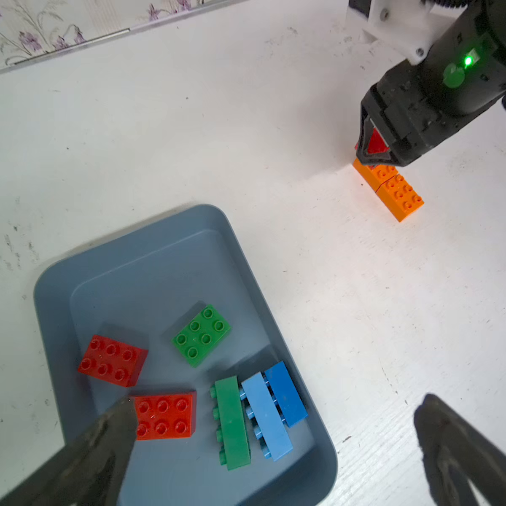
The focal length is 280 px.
is the loose bricks located at x=200, y=336 too far away for the fingertips if they can only reach 0.5 m? Return JSON.
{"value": false}
Would the orange bricks located at x=392, y=187 need to be nudged right or left to be horizontally centred in the image? Return JSON.
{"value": "left"}
The tray located at x=54, y=281 must be brought in line with the gripper. Does it move left or right in the image? Return JSON.
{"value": "right"}
Picture-wise, does getting the orange bricks located at x=392, y=187 to the tray located at x=54, y=281 require moving it down or up? Return JSON.
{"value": "down"}
